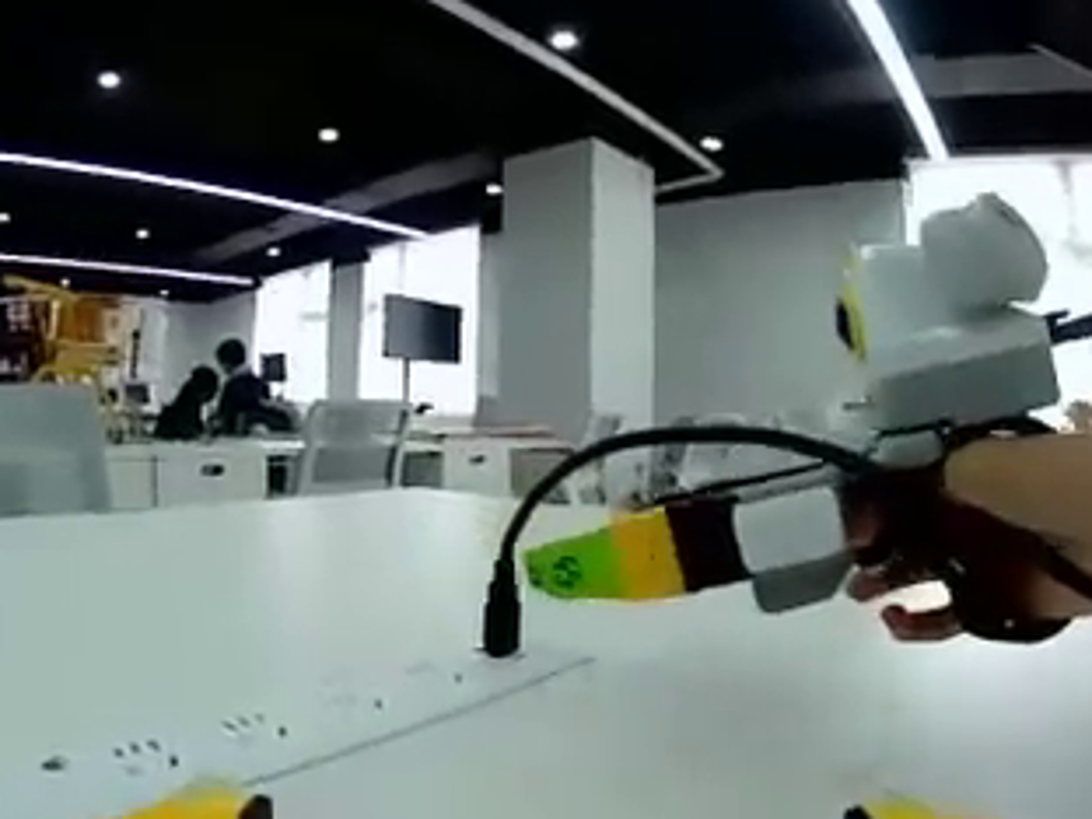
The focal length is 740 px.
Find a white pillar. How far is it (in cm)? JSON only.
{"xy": [575, 264], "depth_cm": 433.8}
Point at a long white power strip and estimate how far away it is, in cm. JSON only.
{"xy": [71, 789], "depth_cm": 17.5}
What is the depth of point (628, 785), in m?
0.217
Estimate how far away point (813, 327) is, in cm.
493.5
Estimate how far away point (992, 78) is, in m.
3.120
